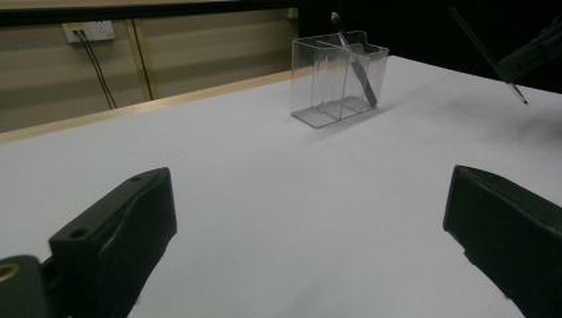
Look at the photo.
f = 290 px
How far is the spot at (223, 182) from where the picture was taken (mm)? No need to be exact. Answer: 278 mm.
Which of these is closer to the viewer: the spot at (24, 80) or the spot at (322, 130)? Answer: The spot at (322, 130).
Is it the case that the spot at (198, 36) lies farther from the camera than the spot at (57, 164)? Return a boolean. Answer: True
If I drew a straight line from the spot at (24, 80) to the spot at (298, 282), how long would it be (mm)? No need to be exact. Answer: 1417 mm.
